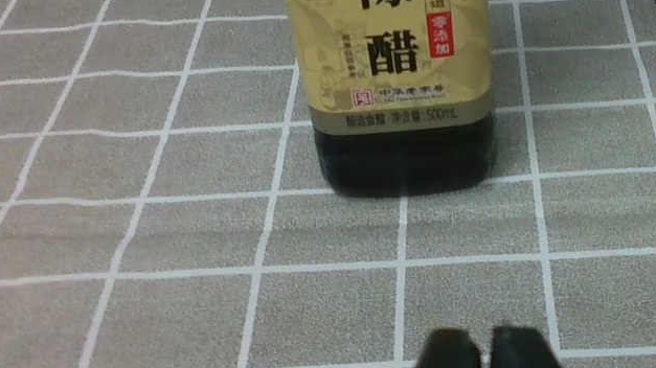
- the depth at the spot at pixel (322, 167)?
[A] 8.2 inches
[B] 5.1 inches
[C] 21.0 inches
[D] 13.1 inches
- D
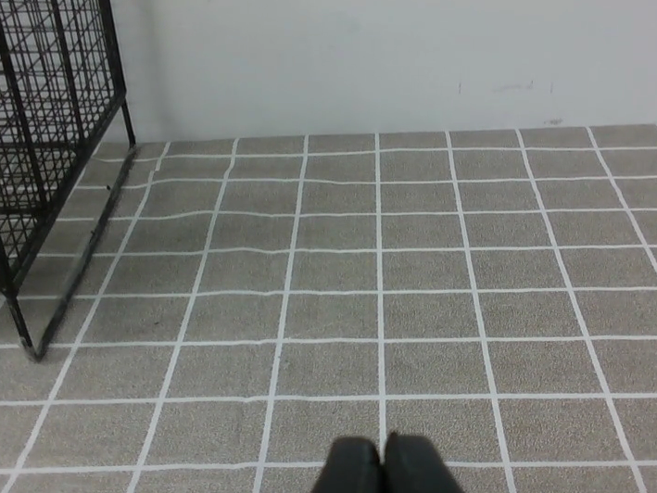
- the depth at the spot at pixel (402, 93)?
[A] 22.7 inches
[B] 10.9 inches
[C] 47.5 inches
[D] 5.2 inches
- A
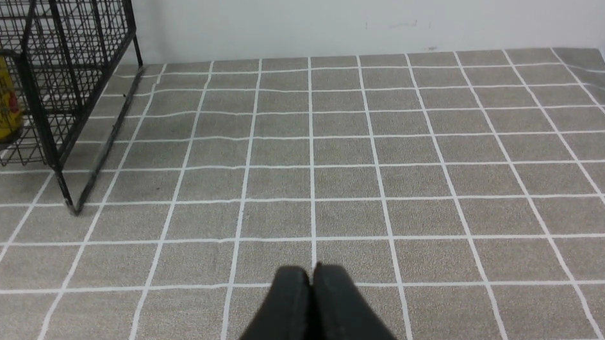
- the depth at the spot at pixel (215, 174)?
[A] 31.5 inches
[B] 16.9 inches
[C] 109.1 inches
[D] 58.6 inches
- B
